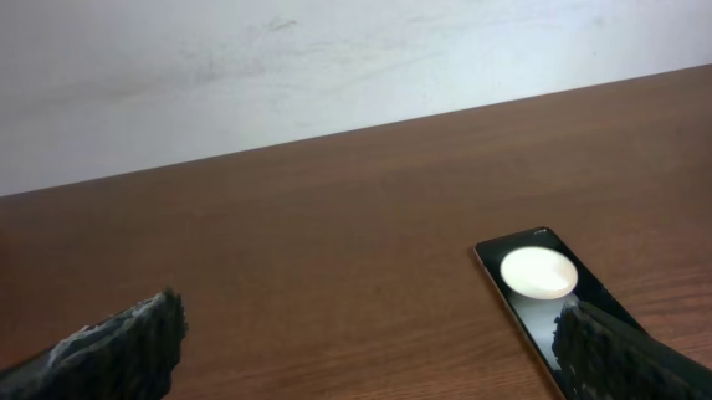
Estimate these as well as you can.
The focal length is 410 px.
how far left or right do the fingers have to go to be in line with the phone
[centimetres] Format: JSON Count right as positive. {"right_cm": 11.1}
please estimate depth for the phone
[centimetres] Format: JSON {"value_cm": 28.6}
